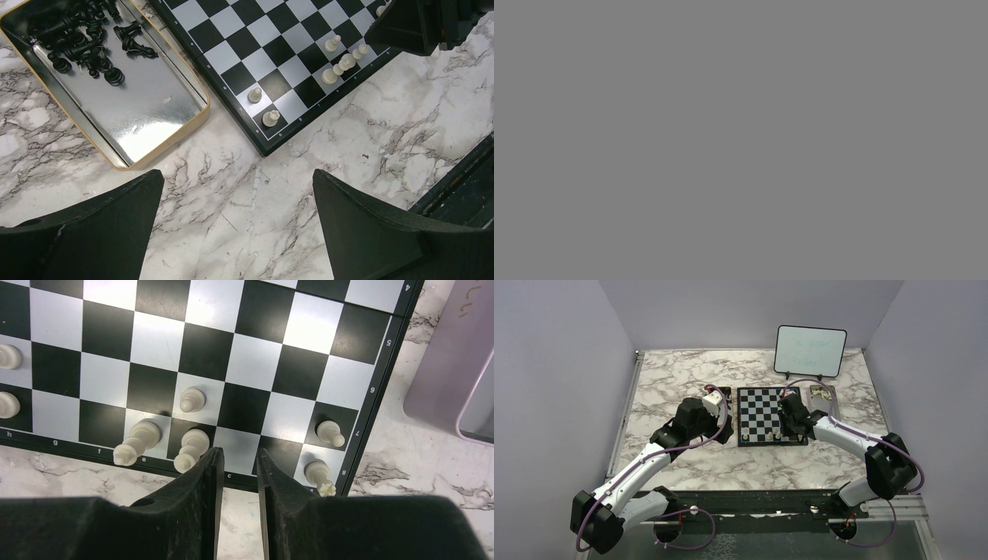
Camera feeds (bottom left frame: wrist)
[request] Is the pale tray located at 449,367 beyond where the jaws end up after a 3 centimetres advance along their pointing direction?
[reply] yes
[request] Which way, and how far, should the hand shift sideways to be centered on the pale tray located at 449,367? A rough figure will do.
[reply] right by 0.13 metres
